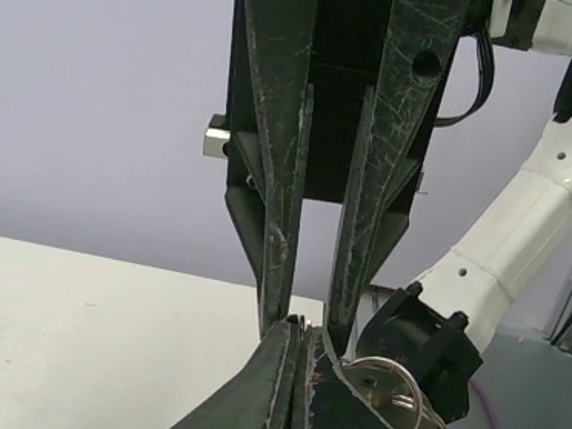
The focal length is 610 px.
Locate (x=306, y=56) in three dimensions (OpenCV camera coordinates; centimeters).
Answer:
(0.6, -4.2, 16.7)

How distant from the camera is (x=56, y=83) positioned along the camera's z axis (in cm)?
73.1

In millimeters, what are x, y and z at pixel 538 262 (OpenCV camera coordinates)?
(194, 36, 450)

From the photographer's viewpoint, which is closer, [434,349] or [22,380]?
[434,349]

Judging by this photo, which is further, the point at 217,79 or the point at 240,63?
the point at 217,79

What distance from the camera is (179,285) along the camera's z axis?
71.8 cm

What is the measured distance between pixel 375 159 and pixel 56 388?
0.45 meters

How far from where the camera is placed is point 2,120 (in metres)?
0.75

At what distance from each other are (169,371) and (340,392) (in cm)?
50.1

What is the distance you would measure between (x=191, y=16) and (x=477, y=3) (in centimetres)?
48.2

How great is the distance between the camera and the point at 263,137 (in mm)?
169

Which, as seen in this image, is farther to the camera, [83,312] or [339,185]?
[83,312]

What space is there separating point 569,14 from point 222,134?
0.23 m

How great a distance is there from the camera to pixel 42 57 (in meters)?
0.72

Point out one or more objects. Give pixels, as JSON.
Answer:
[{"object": "silver ring", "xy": [389, 389]}]

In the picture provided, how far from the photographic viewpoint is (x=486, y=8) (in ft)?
0.91

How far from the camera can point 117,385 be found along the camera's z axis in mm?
536

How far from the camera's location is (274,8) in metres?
0.17
